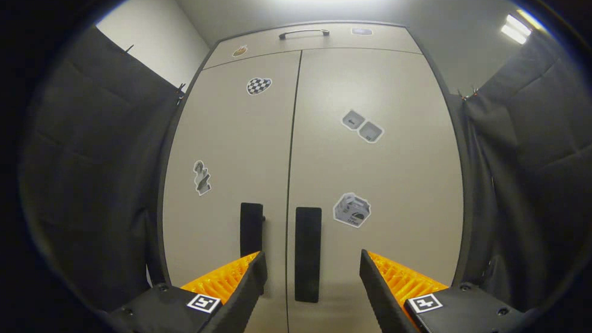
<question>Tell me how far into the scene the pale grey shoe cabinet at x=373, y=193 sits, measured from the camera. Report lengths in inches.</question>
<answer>9.3 inches.</answer>
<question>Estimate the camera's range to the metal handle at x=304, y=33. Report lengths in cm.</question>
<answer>36.5 centimetres.</answer>
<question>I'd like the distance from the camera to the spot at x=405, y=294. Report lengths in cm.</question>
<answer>6.9 centimetres.</answer>
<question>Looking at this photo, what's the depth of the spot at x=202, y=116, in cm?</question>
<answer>34.1 centimetres.</answer>
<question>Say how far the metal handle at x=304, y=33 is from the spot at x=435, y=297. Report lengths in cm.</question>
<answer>54.2 centimetres.</answer>
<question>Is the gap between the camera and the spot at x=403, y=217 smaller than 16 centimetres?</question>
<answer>No.</answer>
